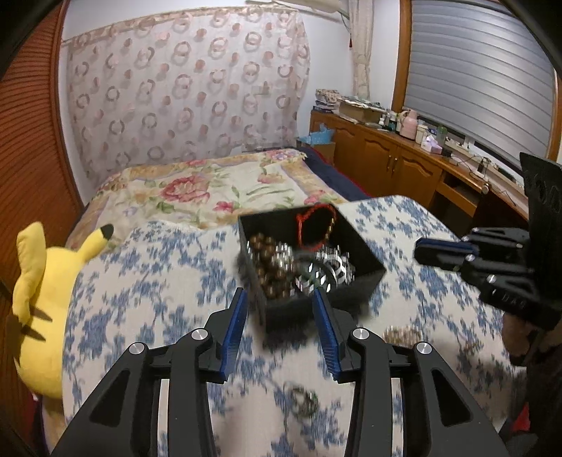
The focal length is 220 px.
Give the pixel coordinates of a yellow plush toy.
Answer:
(39, 299)

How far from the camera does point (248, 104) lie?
67.78 inches

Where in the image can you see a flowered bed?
[211,190]

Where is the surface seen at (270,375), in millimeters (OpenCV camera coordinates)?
(-10, 124, 169)

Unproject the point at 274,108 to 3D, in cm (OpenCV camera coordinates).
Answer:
(-6.0, -127.3, 182.5)

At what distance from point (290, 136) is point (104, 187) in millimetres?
1741

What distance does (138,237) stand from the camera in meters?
0.579

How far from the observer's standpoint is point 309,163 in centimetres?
128.9

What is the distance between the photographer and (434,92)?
3.663 ft

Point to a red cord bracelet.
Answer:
(313,225)

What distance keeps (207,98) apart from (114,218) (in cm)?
141.7

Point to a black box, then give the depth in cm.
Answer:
(365, 260), 22.9 cm

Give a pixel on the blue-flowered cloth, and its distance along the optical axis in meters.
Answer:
(148, 292), 0.223 meters

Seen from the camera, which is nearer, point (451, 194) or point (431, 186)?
point (451, 194)

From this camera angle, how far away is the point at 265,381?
6.47 inches

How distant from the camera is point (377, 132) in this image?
54.10 inches

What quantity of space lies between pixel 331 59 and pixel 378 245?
235.8 cm

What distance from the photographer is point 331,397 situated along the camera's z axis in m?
0.153

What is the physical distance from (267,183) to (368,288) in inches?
36.63

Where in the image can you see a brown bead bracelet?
(269,262)

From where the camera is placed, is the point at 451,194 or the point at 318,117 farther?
the point at 318,117

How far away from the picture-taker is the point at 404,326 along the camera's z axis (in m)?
0.208

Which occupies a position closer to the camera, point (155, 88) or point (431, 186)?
point (431, 186)
